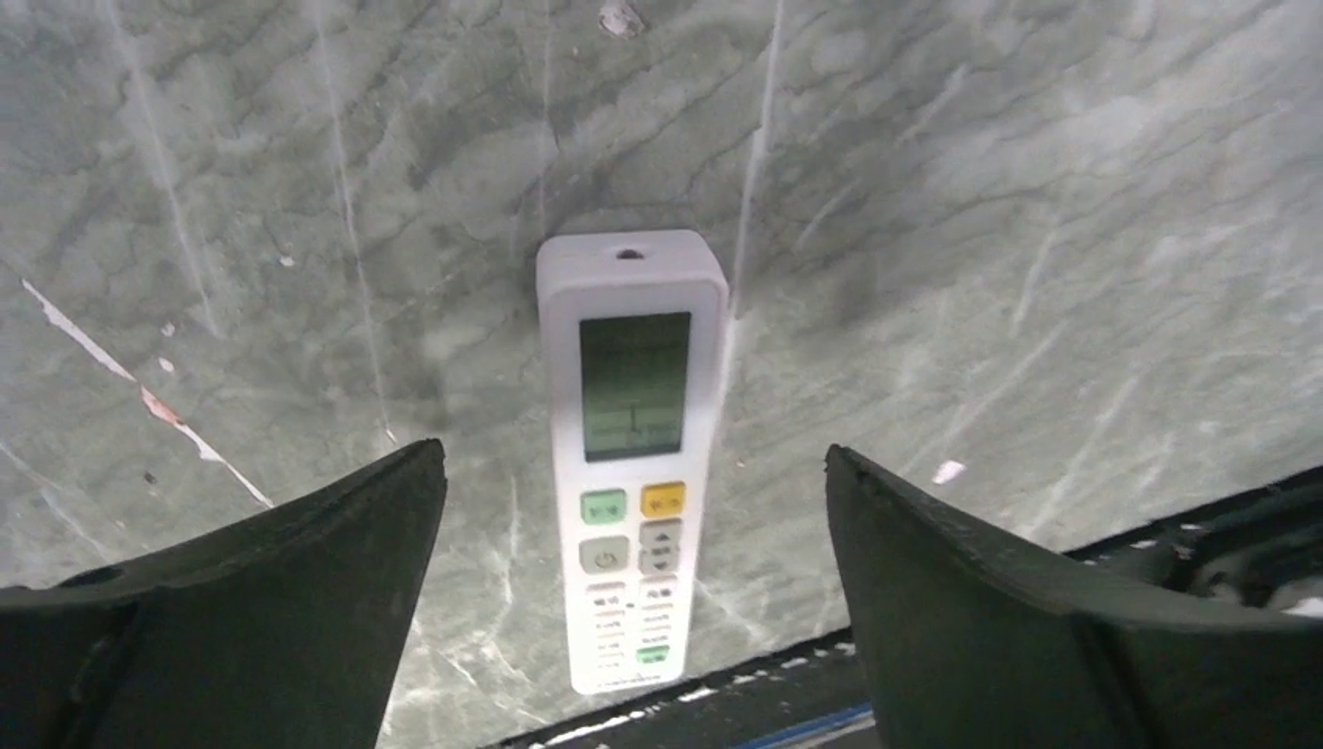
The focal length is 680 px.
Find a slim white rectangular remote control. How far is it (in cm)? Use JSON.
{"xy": [631, 287], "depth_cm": 12.2}
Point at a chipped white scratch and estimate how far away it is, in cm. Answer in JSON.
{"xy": [158, 409], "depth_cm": 14.1}
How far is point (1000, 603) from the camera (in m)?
0.07
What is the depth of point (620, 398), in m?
0.14
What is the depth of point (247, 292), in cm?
12.9
